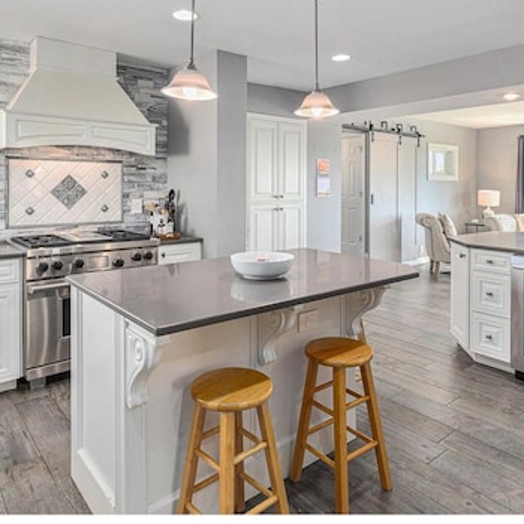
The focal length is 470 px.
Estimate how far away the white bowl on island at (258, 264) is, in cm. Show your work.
Opposite edges: (231, 266), (292, 266)
Actual size ~ 26.8 cm
Size in pixels = 292 - 231 = 61 px
Depth = focal length * actual size / size in pixels = 470 * 26.8 / 61 = 206.5 cm
